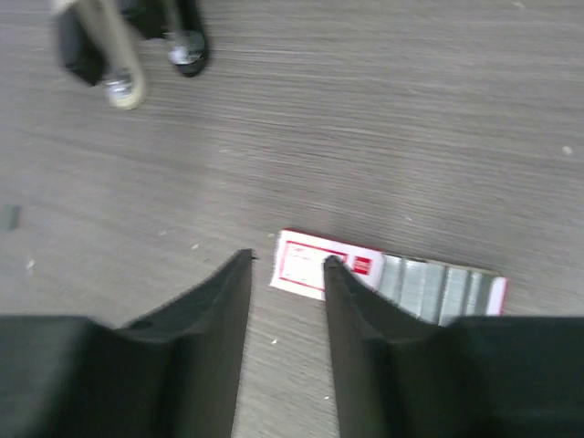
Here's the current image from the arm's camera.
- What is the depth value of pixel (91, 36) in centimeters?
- Approximately 27.3 centimetres.
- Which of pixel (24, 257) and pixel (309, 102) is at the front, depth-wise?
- Pixel (309, 102).
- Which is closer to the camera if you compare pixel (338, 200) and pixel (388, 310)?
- Pixel (388, 310).
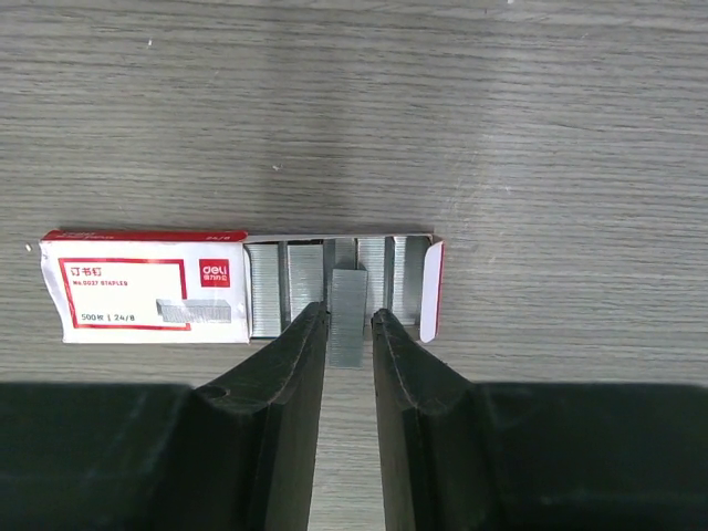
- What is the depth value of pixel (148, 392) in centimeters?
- Approximately 3.4 centimetres.
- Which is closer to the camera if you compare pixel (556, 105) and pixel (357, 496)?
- Pixel (556, 105).
